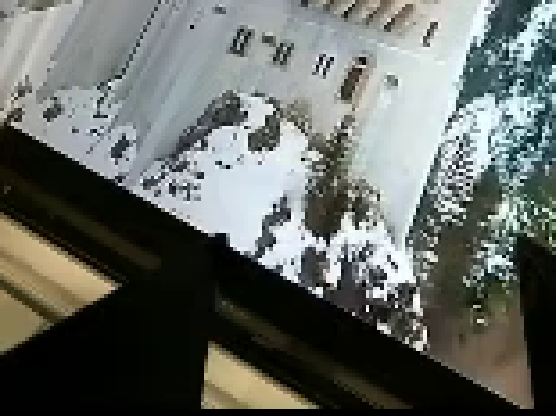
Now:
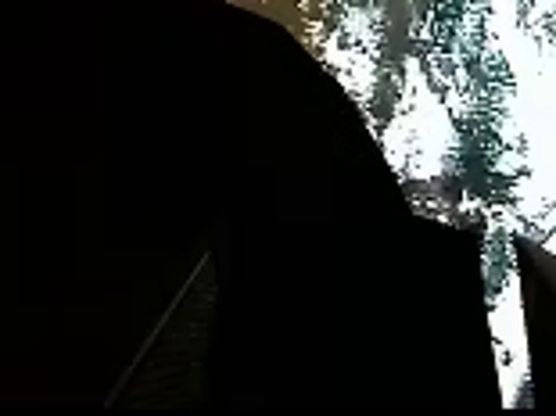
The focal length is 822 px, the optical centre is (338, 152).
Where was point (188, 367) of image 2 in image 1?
on the gripper
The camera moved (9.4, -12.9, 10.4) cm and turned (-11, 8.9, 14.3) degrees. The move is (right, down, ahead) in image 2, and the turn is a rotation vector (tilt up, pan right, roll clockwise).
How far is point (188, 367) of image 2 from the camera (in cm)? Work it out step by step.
Same point in image 1: it moves with the camera, so can't triangulate
Depth: about 14.4 cm
